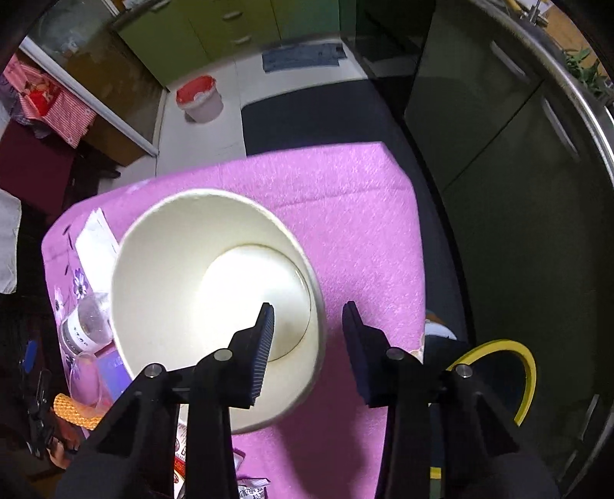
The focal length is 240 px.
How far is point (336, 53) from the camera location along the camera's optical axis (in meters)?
1.09

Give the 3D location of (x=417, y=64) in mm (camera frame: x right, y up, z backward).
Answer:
(389, 658, -559)

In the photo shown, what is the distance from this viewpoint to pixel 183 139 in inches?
43.70

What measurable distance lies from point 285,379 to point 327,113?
1.17m

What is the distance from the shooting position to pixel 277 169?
204 millimetres

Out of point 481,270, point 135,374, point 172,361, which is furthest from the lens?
point 481,270

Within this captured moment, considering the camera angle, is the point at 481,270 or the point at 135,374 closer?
the point at 135,374

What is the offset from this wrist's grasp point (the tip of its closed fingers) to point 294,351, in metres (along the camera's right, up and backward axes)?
(-0.011, -0.045, -0.056)

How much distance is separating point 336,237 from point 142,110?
4.874ft

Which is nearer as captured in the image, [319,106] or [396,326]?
[396,326]

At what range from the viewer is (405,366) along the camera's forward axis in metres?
0.07

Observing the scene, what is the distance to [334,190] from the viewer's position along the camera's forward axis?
199mm

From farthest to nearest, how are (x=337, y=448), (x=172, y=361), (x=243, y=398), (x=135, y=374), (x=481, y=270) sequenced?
(x=481, y=270), (x=337, y=448), (x=172, y=361), (x=135, y=374), (x=243, y=398)

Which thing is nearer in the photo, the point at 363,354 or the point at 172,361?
the point at 363,354

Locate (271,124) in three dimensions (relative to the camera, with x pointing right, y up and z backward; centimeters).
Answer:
(-17.4, 63.4, -104.5)

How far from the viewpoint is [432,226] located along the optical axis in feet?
2.86

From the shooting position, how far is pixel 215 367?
72 mm

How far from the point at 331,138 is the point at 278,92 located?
0.45 meters

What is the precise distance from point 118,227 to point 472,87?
2.579 feet

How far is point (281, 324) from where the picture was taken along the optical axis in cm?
20.0

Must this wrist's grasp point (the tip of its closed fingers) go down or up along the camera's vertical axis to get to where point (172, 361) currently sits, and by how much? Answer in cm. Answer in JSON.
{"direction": "down", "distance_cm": 4.8}

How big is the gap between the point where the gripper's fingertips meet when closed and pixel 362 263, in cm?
8.7

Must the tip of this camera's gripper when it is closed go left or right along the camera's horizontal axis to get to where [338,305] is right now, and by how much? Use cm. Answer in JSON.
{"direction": "right", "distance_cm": 2.6}

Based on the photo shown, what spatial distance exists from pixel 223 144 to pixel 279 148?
308 millimetres

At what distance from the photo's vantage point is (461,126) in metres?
0.51

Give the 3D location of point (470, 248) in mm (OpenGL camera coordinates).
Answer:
(558, 16, -666)

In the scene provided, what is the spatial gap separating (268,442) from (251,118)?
4.197 feet
